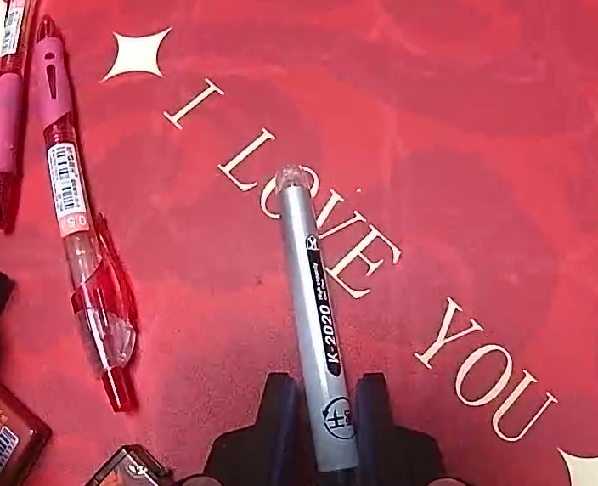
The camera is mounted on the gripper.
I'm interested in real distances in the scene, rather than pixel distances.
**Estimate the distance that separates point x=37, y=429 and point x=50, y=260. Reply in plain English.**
I'd say 50mm.

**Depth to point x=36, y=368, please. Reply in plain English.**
It's about 134mm away.

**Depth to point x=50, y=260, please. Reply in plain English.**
That's 144mm.

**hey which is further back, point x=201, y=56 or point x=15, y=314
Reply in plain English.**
That's point x=201, y=56.

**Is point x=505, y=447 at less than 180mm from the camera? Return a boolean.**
true

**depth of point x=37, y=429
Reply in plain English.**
It's roughly 124mm from the lens.

